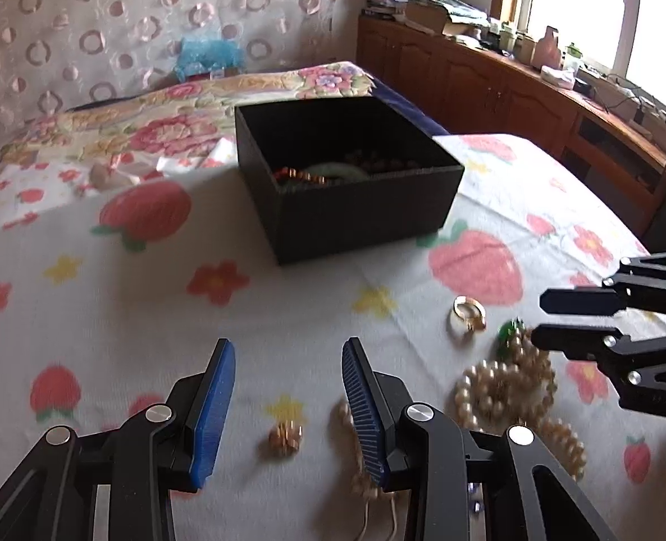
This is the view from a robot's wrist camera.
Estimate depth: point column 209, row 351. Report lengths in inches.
7in
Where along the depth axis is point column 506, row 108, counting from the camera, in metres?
1.22m
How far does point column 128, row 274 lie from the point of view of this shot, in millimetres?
190mm
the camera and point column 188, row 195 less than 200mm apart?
no
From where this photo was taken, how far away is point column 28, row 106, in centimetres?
118cm
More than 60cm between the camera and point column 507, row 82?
yes
